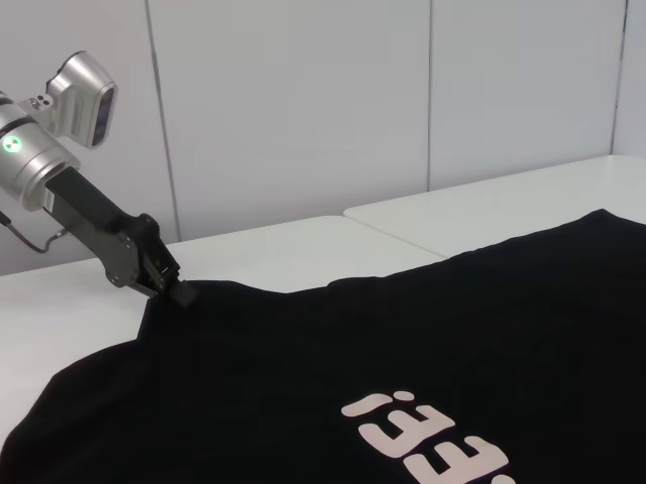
[INFO] farther of pixel 573,397 and pixel 569,179: pixel 569,179
[INFO] pixel 476,94 distance to camera (millimetres): 928
[INFO] pixel 2,23 distance to camera (millimetres): 656
[INFO] pixel 171,305 range from camera (millimetres): 540
[INFO] pixel 89,289 depth (millimetres): 617
[INFO] pixel 461,229 camera distance (millimetres): 743
[INFO] pixel 89,289–pixel 2,23 distance (millimetres): 304
